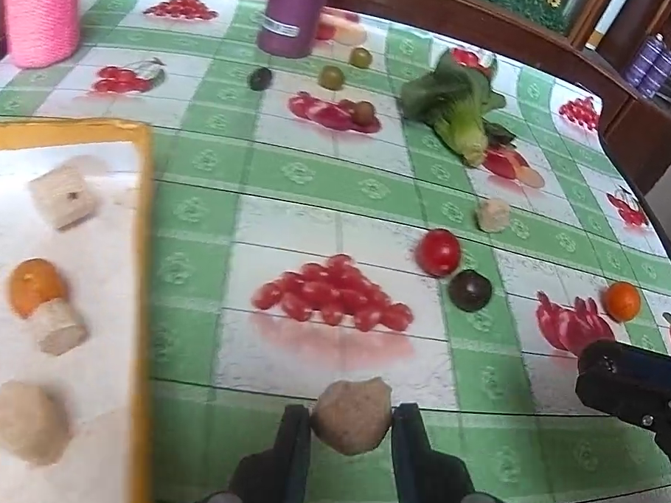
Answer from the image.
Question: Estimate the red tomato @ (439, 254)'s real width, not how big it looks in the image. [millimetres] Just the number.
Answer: 29

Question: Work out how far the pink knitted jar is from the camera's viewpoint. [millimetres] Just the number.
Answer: 277

